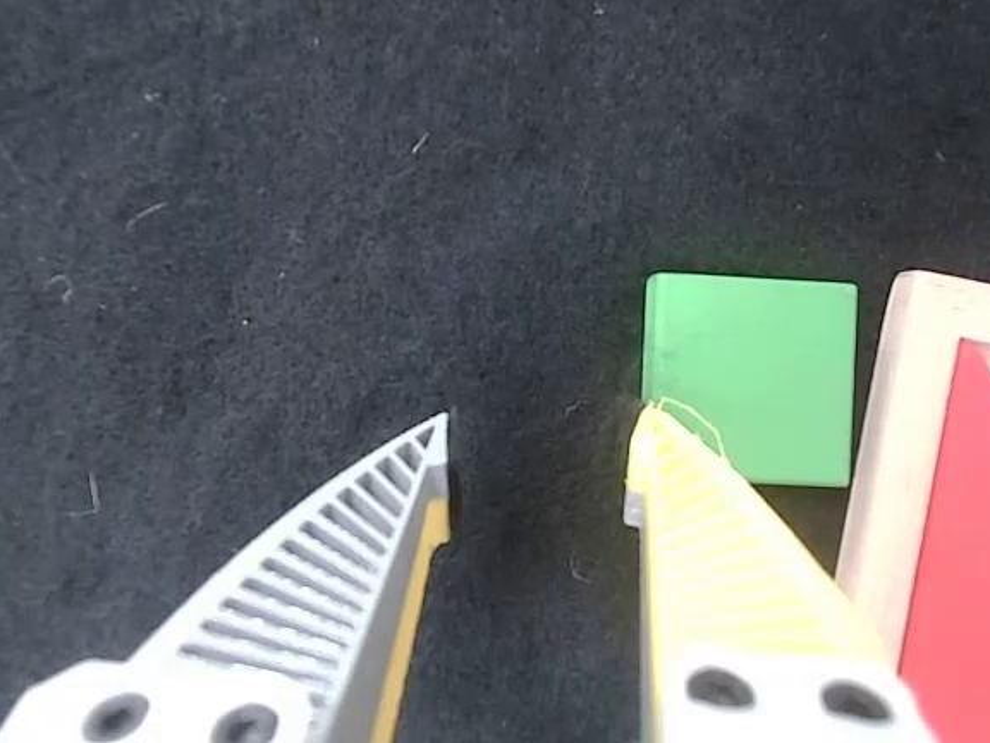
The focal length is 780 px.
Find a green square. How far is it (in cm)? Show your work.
Location: (751, 375)
Endpoints: (642, 375), (855, 383)
Apparent size = √((855 − 642)² + (383 − 375)²) = 213 px
Physical size ≈ 3.5 cm
Distance = focal length × physical size ÷ apparent size = 780 × 3.5 ÷ 213 = 12.8 cm
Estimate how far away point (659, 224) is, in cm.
13.9
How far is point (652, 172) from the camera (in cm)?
13.9
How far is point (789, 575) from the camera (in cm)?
8.8
